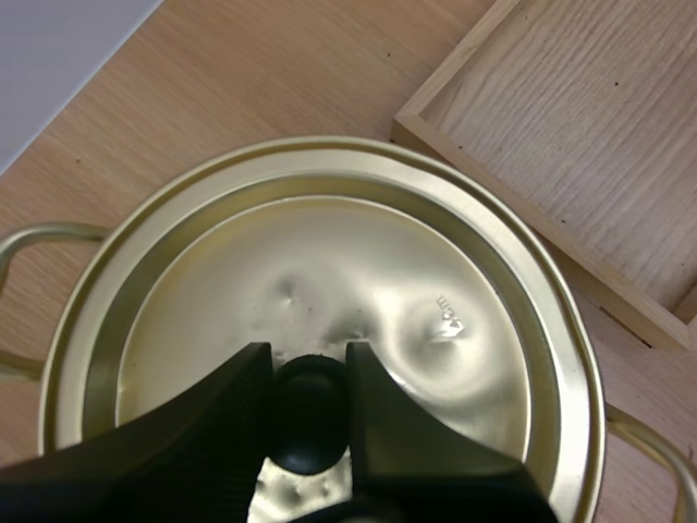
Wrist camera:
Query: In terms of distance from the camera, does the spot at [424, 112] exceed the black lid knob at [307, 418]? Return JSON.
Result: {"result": true}
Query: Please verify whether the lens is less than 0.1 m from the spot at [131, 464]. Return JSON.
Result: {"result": true}
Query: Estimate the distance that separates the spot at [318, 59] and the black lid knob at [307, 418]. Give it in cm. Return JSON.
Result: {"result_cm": 18.4}
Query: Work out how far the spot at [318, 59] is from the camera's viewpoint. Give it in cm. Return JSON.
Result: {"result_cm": 22.3}
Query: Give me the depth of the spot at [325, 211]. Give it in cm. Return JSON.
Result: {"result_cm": 14.2}
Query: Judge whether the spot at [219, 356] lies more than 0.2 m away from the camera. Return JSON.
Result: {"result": false}
